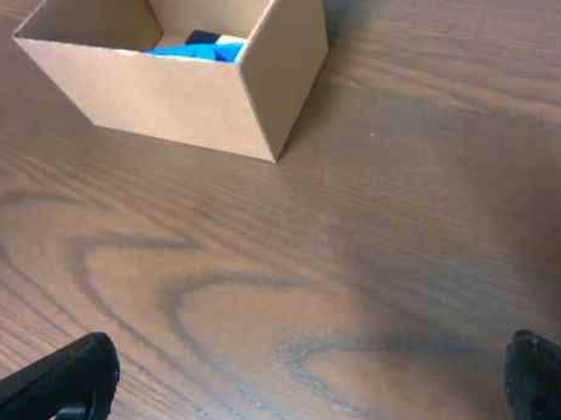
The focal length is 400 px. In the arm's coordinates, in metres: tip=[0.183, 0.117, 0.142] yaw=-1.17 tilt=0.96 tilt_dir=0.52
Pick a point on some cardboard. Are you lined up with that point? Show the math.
Cardboard: pixel (214, 104)
Spot straight below the gripper: (353, 412)
Error right in the image ~ -0.081 m
Error up in the image ~ 0.190 m
Image right, in the arm's axes = (cos(yaw), sin(yaw)) = (cos(-1.17), sin(-1.17)) = (0.390, -0.921)
Image up, in the arm's axes = (-sin(yaw), cos(yaw)) = (0.921, 0.390)
Move = error right * image right + error up * image up = -0.081 * (0.390, -0.921) + 0.190 * (0.921, 0.390) = (0.143, 0.149) m
Goal = tip + move = (0.183, 0.117) + (0.143, 0.149) = (0.326, 0.266) m
Length of the move = sqrt(0.143**2 + 0.149**2) = 0.207 m
Lined up (within 0.02 m)? 0.207 >= 0.02, so no
